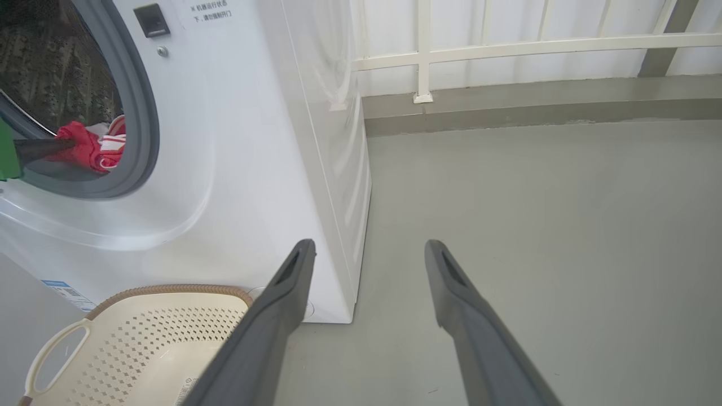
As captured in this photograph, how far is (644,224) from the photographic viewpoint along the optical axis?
1.907ft

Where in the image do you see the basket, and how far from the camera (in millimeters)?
(168, 290), 445 millimeters

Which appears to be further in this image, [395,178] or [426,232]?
[395,178]

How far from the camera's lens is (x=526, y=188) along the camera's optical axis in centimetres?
73.1

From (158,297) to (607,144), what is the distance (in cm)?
122.8

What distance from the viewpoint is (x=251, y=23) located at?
198mm

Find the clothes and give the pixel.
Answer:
(93,148)

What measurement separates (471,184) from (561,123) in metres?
0.502

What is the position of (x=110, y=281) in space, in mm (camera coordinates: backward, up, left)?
(-470, -99, 430)

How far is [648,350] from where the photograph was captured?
1.319 feet

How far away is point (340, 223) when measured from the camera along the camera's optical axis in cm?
41.1

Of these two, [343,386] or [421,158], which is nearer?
[343,386]

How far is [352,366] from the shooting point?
45.5cm

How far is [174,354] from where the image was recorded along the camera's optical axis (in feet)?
1.681

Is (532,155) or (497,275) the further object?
(532,155)

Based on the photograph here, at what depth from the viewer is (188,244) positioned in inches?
14.78

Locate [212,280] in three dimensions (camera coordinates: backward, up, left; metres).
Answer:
(-0.430, -0.088, 0.227)

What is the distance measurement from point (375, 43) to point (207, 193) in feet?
3.289

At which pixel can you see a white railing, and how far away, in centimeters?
[423,56], 101.3 centimeters

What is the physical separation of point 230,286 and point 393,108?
910 mm
